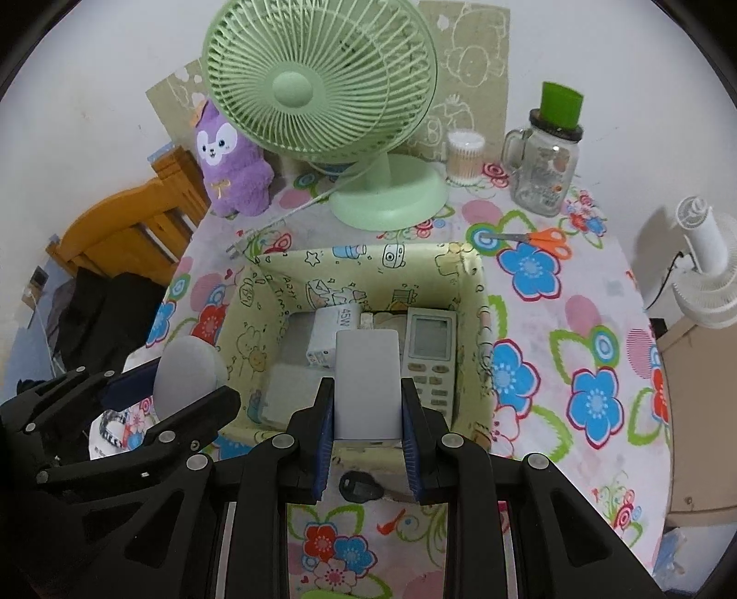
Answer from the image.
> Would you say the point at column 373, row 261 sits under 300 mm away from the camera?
yes
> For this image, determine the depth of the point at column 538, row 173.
276 mm
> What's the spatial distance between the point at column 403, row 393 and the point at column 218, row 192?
440 mm
